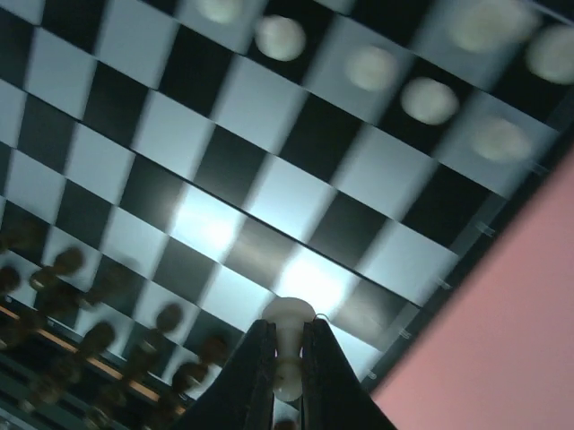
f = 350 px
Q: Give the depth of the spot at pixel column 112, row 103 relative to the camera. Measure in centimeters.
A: 16.7 cm
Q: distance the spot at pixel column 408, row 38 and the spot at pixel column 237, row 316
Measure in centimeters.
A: 15.5 cm
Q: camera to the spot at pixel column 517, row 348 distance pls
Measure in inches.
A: 7.2 in
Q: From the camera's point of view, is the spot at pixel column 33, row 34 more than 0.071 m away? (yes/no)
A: yes
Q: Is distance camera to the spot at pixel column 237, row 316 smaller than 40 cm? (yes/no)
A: yes
